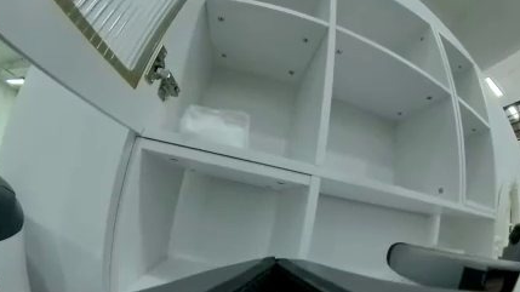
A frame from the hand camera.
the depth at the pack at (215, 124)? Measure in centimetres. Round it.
~26 centimetres.
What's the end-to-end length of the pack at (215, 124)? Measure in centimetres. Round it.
~11 centimetres.
